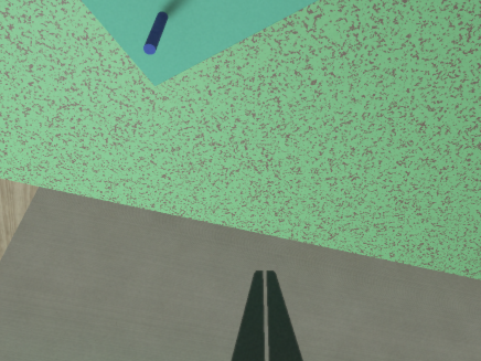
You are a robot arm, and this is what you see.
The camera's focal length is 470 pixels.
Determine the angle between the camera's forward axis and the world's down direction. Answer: 46 deg
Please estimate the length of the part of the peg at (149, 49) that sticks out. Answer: 1.4 inches
